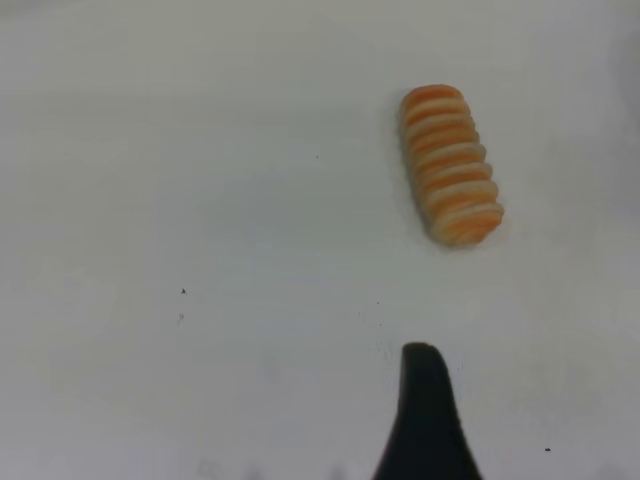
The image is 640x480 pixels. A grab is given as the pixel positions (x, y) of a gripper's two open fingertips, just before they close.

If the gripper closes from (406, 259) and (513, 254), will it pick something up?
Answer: No

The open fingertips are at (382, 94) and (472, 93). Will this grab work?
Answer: No

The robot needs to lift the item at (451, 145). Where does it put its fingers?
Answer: [[397, 186], [495, 163]]

